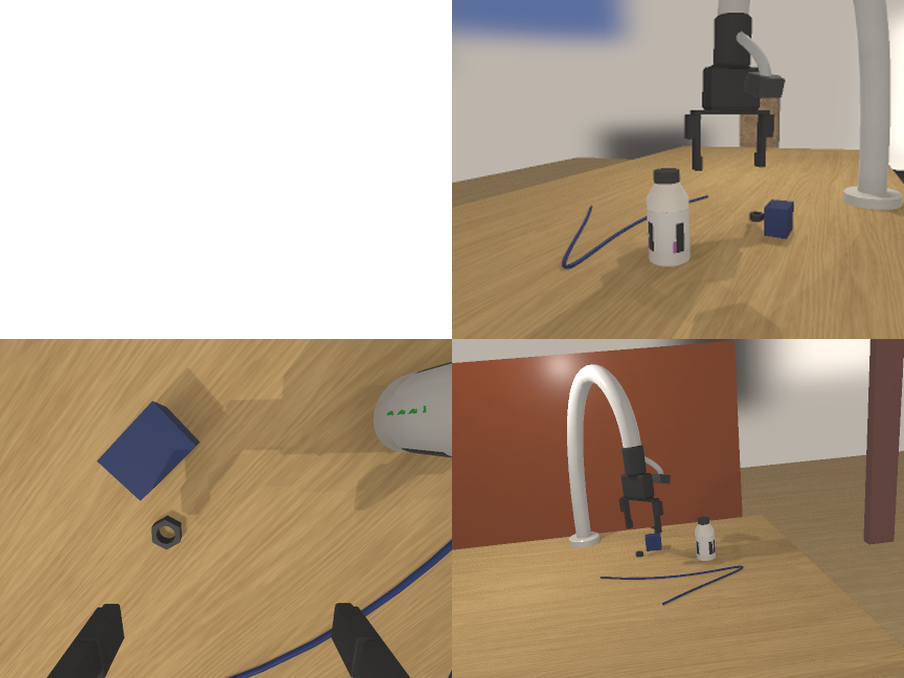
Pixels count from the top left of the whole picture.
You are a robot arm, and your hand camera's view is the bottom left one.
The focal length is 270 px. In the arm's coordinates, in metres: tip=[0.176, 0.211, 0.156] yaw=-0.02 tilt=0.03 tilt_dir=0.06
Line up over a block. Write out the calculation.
Block: at (148, 449)
Going straight down, the gripper lands at: (223, 545)
Gap right in the picture ≈ -0.039 m
Gap up in the picture ≈ 0.072 m
Picture right, in the arm's axes = (cos(yaw), sin(yaw)) = (cos(-0.02), sin(-0.02)) = (1.000, -0.020)
Picture up, in the arm's axes = (-sin(yaw), cos(yaw)) = (0.020, 1.000)
Move = gap right × picture right + gap up × picture up = -0.039 × (1.000, -0.020) + 0.072 × (0.020, 1.000) = (-0.038, 0.073) m
Goal = tip + move = (0.176, 0.211) + (-0.038, 0.073) = (0.138, 0.284) m
Distance to move = √((-0.038)² + 0.073²) = 0.082 m
Lined up to begin with (within 0.02 m)? 0.082 ≥ 0.02, so no
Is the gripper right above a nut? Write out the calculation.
Nut: at (163, 539)
Going straight down, the gripper lands at: (223, 545)
Gap right in the picture ≈ -0.042 m
Gap up in the picture ≈ 0.006 m
Picture right, in the arm's axes = (cos(yaw), sin(yaw)) = (cos(-0.02), sin(-0.02)) = (1.000, -0.020)
Picture up, in the arm's axes = (-sin(yaw), cos(yaw)) = (0.020, 1.000)
Move = gap right × picture right + gap up × picture up = -0.042 × (1.000, -0.020) + 0.006 × (0.020, 1.000) = (-0.042, 0.007) m
Goal = tip + move = (0.176, 0.211) + (-0.042, 0.007) = (0.134, 0.218) m
Distance to move = √((-0.042)² + 0.007²) = 0.043 m
Lined up (within 0.02 m)? 0.043 ≥ 0.02, so no
